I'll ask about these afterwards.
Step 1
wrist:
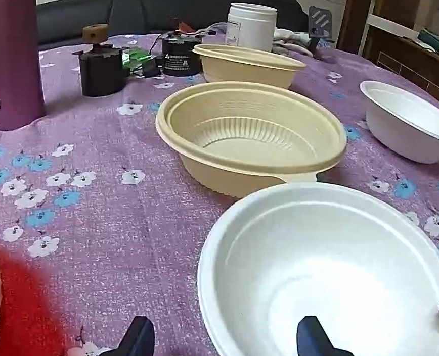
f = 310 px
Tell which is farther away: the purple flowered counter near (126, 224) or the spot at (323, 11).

The spot at (323, 11).

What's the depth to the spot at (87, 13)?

Approx. 48.8 inches.

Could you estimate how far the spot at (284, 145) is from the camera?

Approx. 11.4 inches.

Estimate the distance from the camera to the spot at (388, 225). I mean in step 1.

Approx. 6.2 inches.

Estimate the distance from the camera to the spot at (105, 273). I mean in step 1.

Approx. 6.5 inches.

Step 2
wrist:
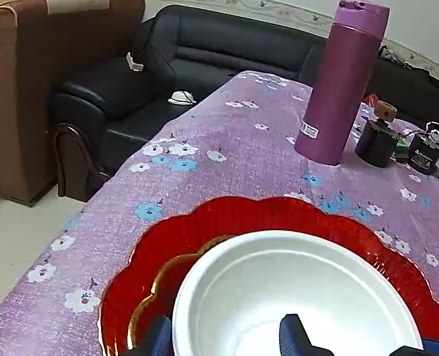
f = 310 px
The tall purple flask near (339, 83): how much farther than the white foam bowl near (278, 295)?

Approx. 7.0 inches.

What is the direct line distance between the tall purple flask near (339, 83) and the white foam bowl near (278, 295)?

Approx. 10.9 inches.

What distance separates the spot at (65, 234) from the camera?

Approx. 8.2 inches.

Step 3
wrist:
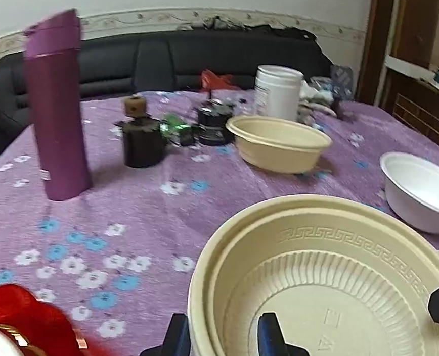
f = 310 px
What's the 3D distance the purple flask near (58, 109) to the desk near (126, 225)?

Approx. 6.1 inches.

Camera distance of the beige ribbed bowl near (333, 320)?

Approx. 6.2 inches.

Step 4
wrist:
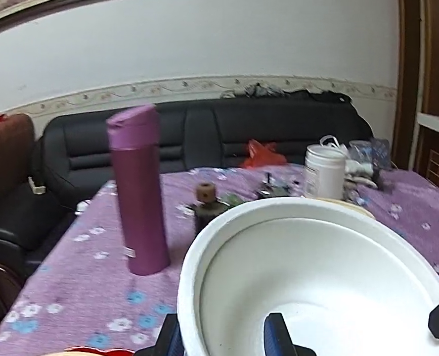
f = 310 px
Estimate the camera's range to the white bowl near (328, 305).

Approx. 6.5 inches.

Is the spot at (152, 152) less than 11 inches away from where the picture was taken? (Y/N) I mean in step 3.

N.

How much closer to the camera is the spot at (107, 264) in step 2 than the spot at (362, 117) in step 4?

67.0 inches.

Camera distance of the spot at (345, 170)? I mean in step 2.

Approx. 14.8 inches.

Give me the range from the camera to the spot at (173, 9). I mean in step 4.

Approx. 63.9 inches.

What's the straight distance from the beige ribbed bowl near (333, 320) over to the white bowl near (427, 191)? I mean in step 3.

Approx. 13.9 inches.

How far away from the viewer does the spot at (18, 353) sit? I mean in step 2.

Approx. 4.8 inches.

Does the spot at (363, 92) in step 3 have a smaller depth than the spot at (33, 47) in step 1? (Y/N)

N.

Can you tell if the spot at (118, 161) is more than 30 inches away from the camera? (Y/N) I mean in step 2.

Y.

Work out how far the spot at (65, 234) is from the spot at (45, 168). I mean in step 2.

Approx. 51.5 inches.

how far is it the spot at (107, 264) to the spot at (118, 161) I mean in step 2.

Approx. 42.5 inches.

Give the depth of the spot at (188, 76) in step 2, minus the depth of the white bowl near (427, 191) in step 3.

42.4 inches.

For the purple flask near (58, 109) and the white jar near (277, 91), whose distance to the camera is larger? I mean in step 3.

The white jar.

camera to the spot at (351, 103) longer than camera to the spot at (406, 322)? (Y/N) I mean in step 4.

Y.

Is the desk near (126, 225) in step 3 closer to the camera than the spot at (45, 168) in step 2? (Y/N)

Y.

